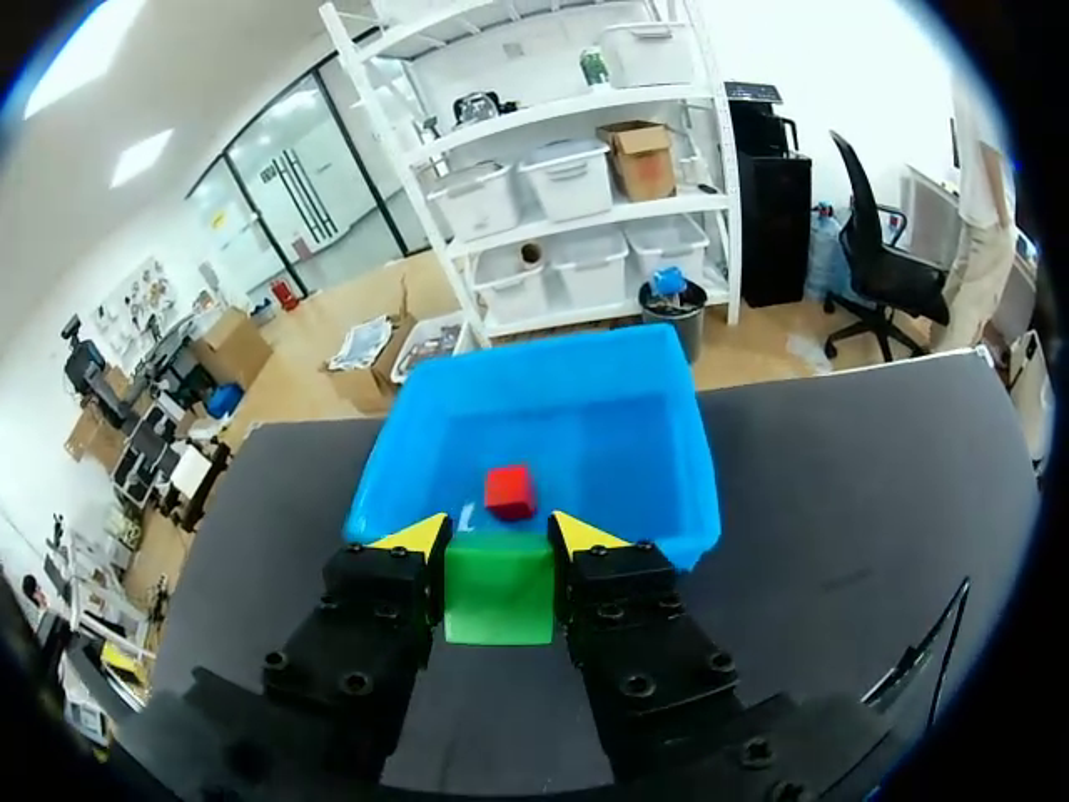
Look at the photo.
Jaw opening for the red cube seen at 510,488? Tell me briefly.
=> Around 3.3 centimetres across.
camera to the box distance pls
Answer in a sentence.
=> It's roughly 25.9 centimetres from the lens.
How far is the red cube seen at 510,488 from the green cube seen at 498,585? Tell me briefly.
=> Around 14.7 centimetres.
